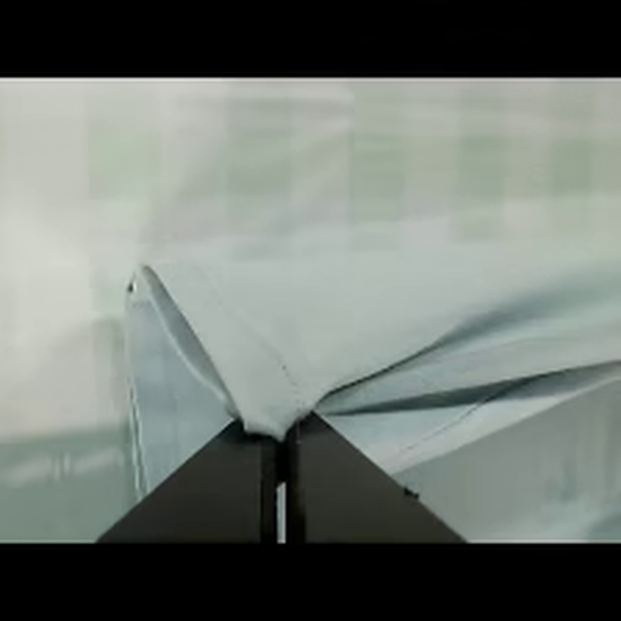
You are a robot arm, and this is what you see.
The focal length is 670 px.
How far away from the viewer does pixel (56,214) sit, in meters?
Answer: 0.349 m
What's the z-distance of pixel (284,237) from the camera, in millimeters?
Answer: 393 mm
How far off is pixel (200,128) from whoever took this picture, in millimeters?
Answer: 371 mm
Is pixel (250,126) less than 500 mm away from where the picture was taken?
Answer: yes
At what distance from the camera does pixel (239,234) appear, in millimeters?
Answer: 384 mm
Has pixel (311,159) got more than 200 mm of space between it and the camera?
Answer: yes
